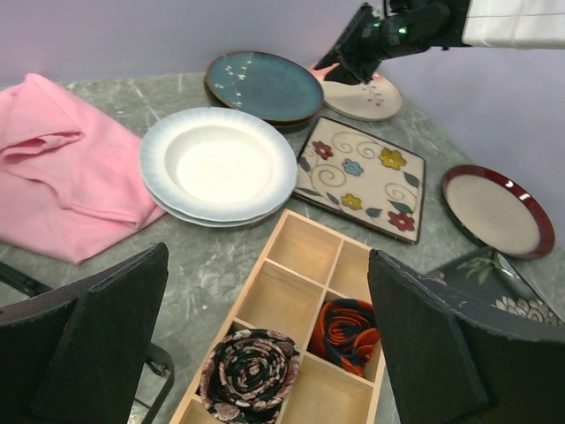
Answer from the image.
Input: Which is the shorter reach from the fingertips, the wooden tray at pixel (309, 265) or the pink cloth at pixel (75, 198)?
Output: the wooden tray
